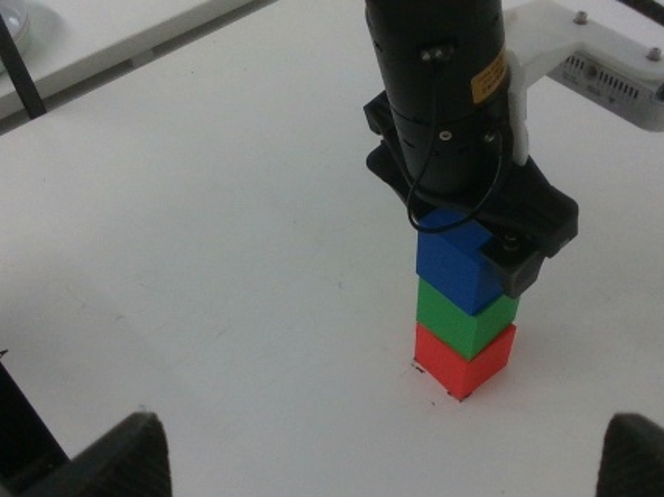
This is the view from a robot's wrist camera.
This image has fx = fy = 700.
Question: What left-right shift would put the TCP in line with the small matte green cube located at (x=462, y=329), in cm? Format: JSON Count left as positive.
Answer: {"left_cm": -6.6}

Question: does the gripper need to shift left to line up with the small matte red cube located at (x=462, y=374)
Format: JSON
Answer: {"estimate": false}

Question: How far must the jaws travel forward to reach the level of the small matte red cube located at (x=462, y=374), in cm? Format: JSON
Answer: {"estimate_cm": 33.6}

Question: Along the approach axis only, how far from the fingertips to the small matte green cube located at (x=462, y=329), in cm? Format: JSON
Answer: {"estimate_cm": 31.5}

